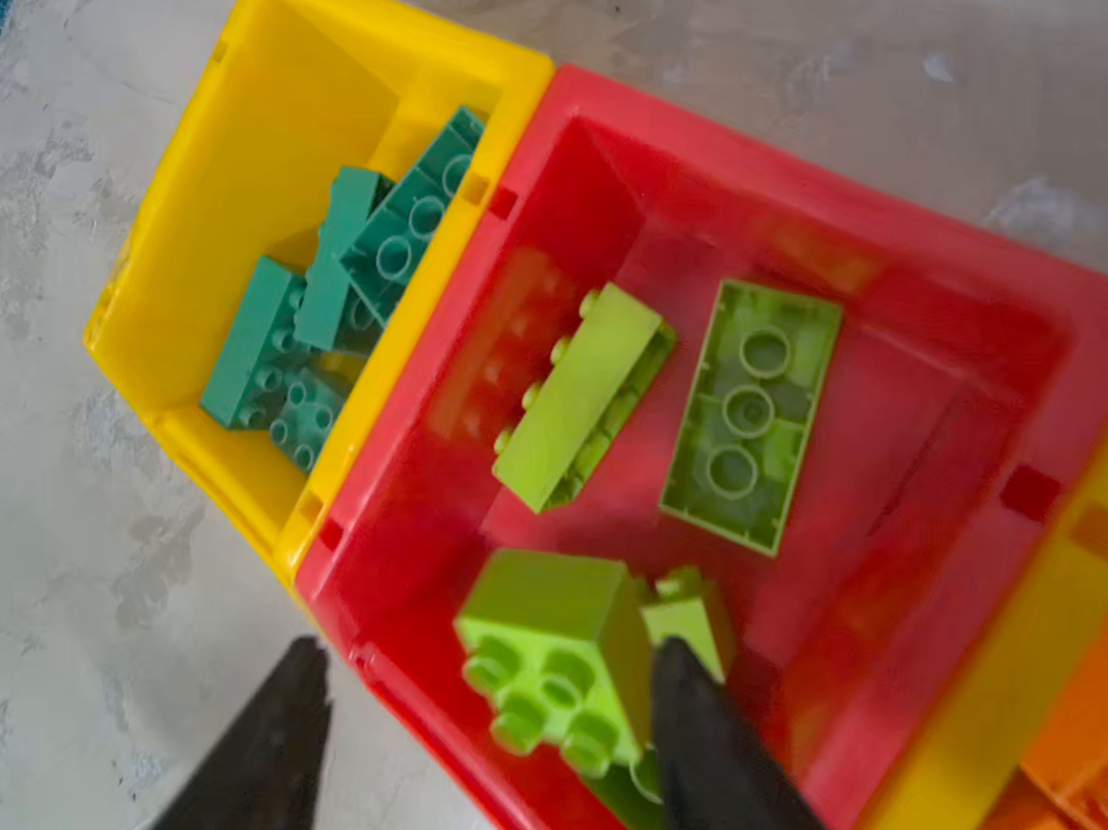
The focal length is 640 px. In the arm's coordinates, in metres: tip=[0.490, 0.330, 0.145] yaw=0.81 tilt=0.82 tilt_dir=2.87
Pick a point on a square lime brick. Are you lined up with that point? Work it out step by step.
Square lime brick: at (548, 656)
Spot straight below the gripper: (552, 640)
Gap right in the image ≈ -0.001 m
Gap up in the image ≈ -0.003 m
Image right, in the arm's axes = (cos(yaw), sin(yaw)) = (cos(0.81), sin(0.81)) = (0.689, 0.724)
Image up, in the arm's axes = (-sin(yaw), cos(yaw)) = (-0.724, 0.689)
Move = gap right · image right + gap up · image up = -0.001 · (0.689, 0.724) + (-0.003) · (-0.724, 0.689) = (0.001, -0.003) m
Goal = tip + move = (0.490, 0.330) + (0.001, -0.003) = (0.491, 0.327) m
Length of the move = √(0.001² + (-0.003)²) = 0.003 m
Lined up (within 0.02 m)? 0.003 < 0.02, so yes
